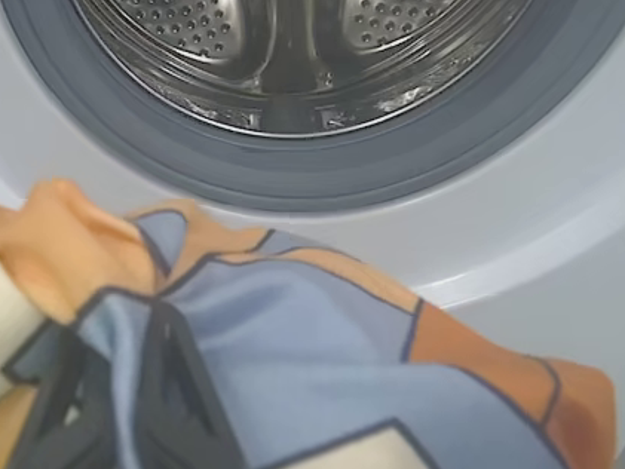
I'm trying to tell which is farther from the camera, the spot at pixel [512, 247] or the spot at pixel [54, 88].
The spot at pixel [512, 247].

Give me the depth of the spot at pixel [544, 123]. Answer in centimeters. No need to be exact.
41cm.

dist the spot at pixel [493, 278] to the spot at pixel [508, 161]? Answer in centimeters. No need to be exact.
7cm.

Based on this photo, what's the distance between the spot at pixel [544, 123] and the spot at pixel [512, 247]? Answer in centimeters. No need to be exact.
8cm.

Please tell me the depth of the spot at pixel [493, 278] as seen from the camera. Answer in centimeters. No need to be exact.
46cm.

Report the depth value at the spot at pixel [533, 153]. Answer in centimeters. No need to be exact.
42cm.

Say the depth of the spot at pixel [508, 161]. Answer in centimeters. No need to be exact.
43cm.

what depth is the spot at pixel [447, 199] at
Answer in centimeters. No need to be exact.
44cm.

